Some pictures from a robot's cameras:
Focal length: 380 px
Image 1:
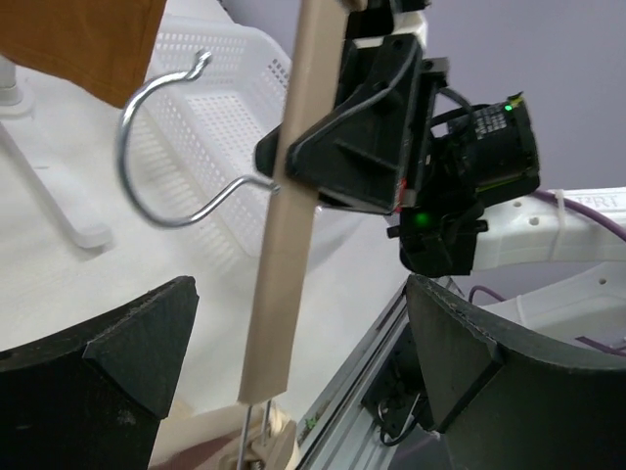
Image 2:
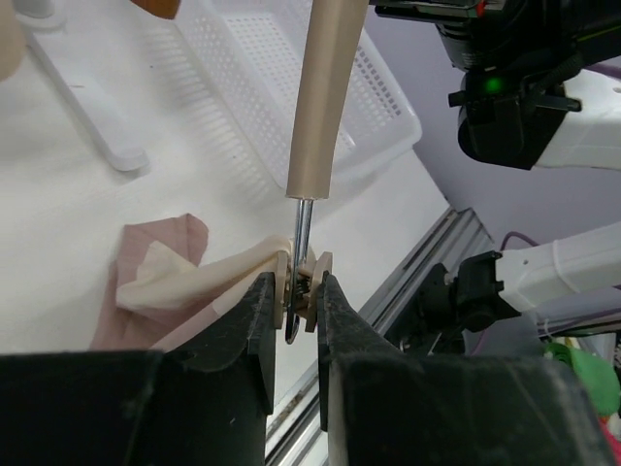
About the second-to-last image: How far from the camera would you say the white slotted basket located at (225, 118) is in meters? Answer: 0.614 metres.
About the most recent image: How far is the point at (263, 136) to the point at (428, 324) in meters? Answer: 0.359 metres.
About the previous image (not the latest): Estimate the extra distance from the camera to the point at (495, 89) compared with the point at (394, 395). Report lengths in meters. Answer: 0.091 metres.
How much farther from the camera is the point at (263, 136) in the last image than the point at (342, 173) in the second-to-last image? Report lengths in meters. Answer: 0.270 metres.
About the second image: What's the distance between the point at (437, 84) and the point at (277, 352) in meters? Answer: 0.739 metres.
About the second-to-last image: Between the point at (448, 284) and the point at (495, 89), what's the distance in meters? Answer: 0.377 metres.
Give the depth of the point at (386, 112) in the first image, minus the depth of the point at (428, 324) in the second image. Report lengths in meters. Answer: -0.350 metres.
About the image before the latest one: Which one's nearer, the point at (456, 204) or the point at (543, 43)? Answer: The point at (456, 204).
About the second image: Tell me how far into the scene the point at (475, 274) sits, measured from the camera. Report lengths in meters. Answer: 0.497 metres.
